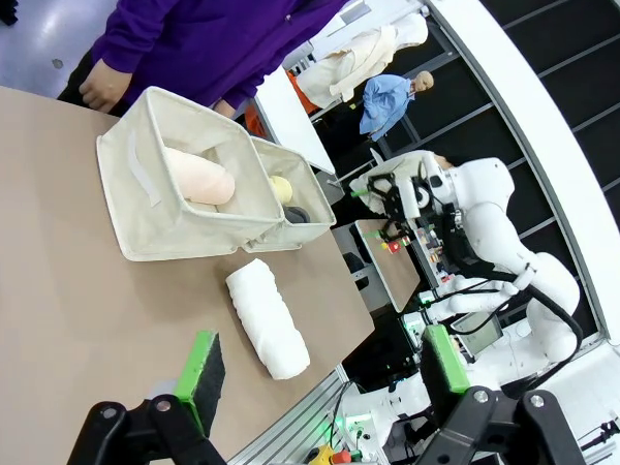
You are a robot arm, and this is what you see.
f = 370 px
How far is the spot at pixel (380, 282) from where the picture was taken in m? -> approximately 2.16 m
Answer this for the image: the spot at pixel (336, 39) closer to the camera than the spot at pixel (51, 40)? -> no
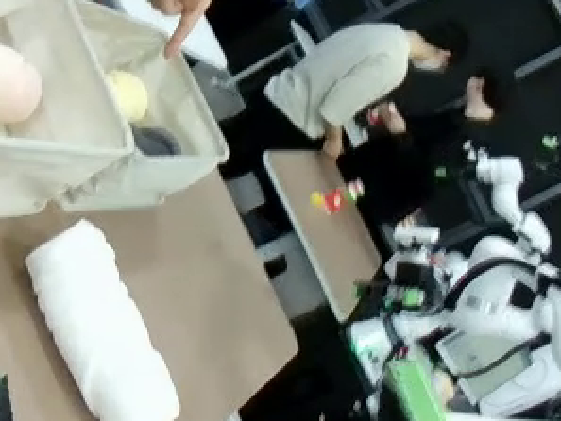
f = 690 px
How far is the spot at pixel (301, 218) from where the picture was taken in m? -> approximately 2.11 m
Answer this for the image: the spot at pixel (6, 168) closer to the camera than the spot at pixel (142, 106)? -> yes
